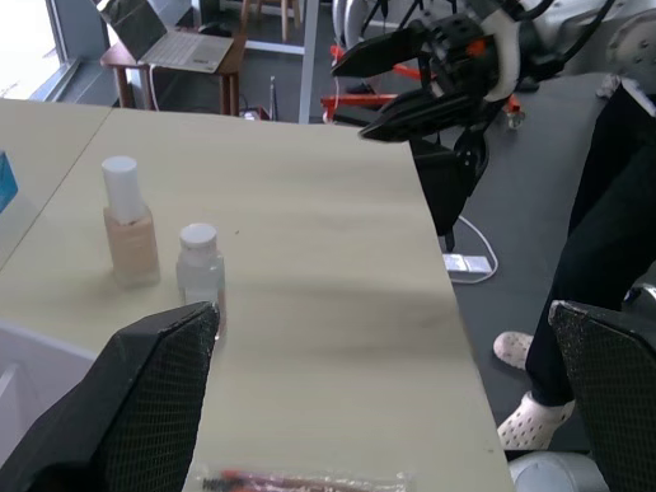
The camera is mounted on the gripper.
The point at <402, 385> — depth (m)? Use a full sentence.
The point at <402, 385> appears at a camera distance of 0.361 metres.
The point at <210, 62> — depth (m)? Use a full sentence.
The point at <210, 62> appears at a camera distance of 1.362 metres.
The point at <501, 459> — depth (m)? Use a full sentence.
The point at <501, 459> appears at a camera distance of 0.319 metres.
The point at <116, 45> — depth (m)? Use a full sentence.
The point at <116, 45> appears at a camera distance of 1.385 metres.
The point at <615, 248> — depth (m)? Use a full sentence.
The point at <615, 248> appears at a camera distance of 0.850 metres.
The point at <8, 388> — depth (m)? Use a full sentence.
The point at <8, 388> appears at a camera distance of 0.246 metres.
